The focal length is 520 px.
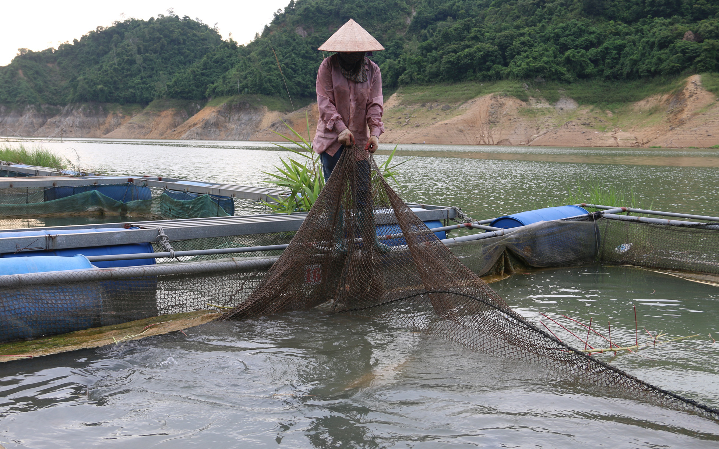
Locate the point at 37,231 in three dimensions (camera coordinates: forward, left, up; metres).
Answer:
(4.65, 2.86, -0.06)

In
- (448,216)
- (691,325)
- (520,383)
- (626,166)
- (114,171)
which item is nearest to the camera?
(520,383)

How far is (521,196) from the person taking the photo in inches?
578

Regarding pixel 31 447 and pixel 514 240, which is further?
pixel 514 240

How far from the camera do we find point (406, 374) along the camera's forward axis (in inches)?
132

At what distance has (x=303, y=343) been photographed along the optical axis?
3843 mm

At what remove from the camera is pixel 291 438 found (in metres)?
2.61

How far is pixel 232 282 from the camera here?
175 inches

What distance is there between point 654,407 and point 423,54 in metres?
74.4

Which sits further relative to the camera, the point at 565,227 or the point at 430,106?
the point at 430,106

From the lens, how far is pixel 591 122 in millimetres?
52903

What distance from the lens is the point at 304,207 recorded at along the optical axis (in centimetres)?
644

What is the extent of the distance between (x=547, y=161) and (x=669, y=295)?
27.4 meters

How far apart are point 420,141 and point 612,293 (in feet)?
176

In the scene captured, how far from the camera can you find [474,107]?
5911 cm

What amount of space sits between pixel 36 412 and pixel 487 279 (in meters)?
4.37

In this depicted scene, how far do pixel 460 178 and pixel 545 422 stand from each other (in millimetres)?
18112

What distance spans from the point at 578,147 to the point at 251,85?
49.7 m

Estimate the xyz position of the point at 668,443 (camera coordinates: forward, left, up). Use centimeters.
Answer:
(256, -151, -107)

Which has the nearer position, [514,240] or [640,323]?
[640,323]

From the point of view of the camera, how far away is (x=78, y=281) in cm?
364

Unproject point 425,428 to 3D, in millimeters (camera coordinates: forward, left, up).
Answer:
(2721, -342, -1059)

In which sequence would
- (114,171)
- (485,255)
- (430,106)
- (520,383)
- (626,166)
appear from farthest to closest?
(430,106) > (626,166) > (114,171) > (485,255) > (520,383)
